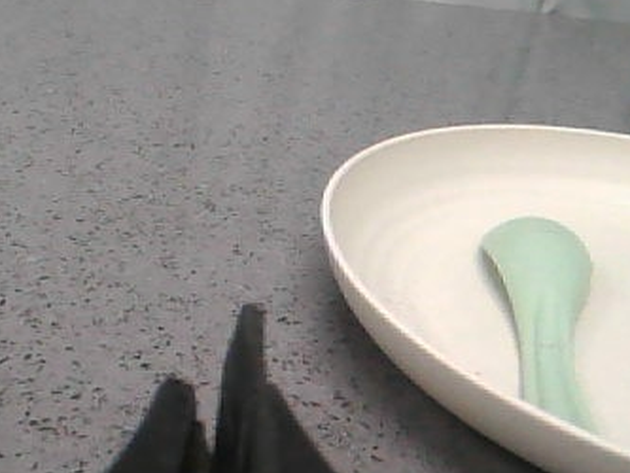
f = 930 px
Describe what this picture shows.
A pale green spoon lies in a shallow cream-coloured dish on a speckled grey surface, with a dark gripper tip at the bottom edge.
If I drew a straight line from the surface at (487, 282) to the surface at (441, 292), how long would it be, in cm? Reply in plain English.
About 2.2 cm apart.
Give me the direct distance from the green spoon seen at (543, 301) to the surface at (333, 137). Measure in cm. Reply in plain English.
About 16.7 cm.
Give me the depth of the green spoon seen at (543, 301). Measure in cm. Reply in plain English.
Around 30.9 cm.
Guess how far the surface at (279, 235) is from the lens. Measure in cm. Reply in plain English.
Estimated at 34.4 cm.
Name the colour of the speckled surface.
Grey with dark specks
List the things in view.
Spoon, shallow dish, speckled surface, dark gripper tip
